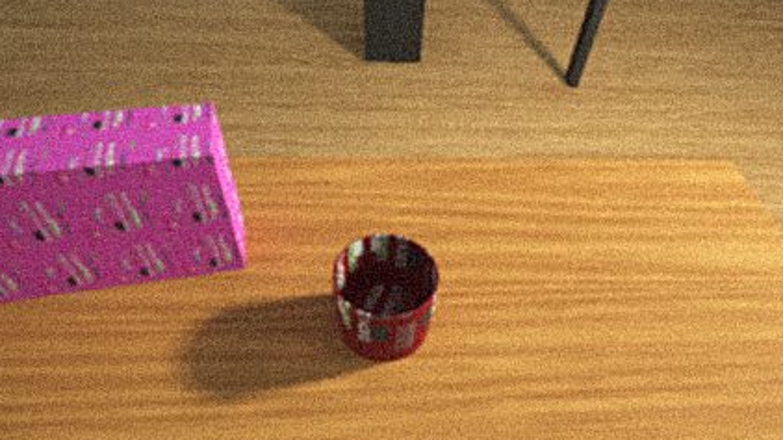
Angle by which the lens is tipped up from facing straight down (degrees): 44 degrees
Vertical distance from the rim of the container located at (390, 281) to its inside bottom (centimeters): 6 centimetres
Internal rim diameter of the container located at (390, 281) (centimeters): 7 centimetres
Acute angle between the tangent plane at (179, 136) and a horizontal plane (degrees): 0 degrees
